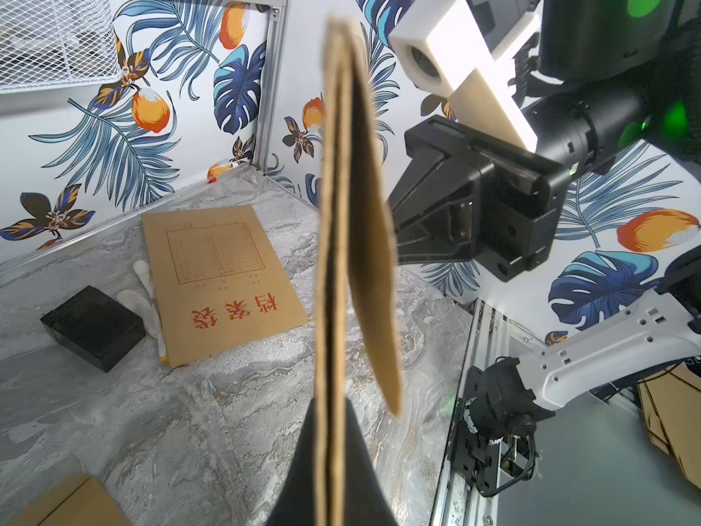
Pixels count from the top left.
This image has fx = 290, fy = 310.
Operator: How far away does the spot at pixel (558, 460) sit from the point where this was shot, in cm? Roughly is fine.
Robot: Somewhere near 57 cm.
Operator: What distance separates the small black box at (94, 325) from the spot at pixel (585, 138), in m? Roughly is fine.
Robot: Around 0.56 m, point to point.
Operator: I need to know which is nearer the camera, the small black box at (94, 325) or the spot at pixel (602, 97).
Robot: The spot at pixel (602, 97), by the look of it.
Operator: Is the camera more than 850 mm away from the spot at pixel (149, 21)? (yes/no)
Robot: No
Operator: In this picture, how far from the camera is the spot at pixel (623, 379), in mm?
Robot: 421 mm, roughly.
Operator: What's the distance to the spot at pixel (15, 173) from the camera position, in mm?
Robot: It's 392 mm away.
